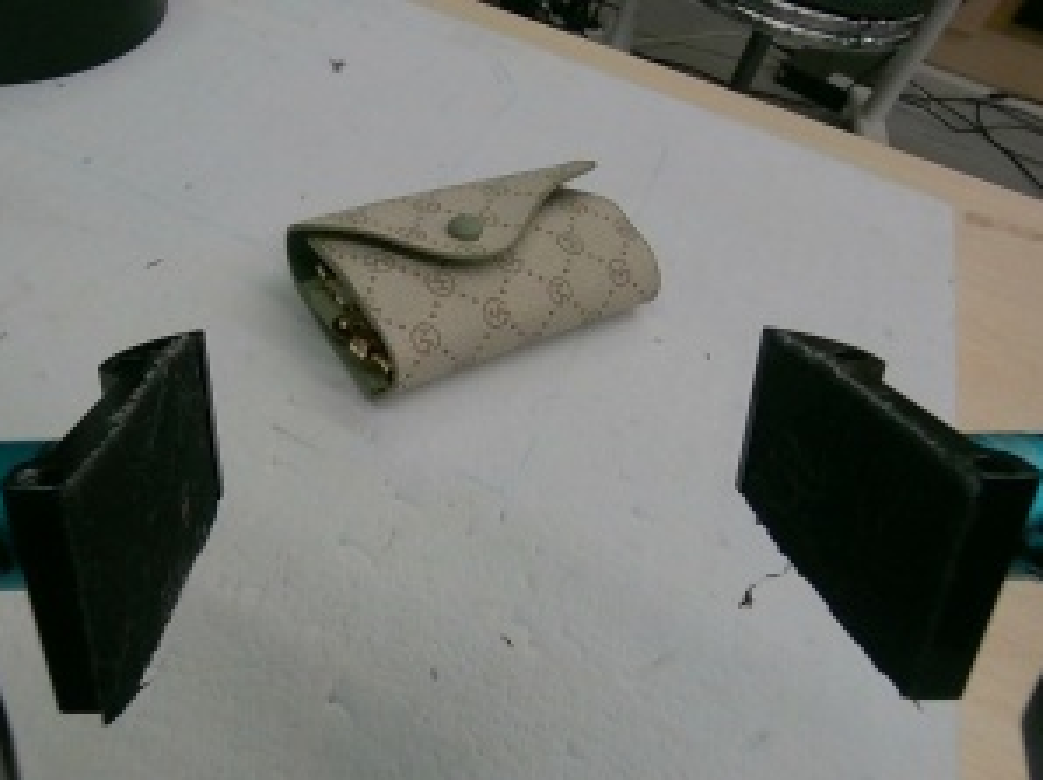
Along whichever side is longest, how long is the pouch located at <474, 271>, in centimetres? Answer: 10.3 centimeters.
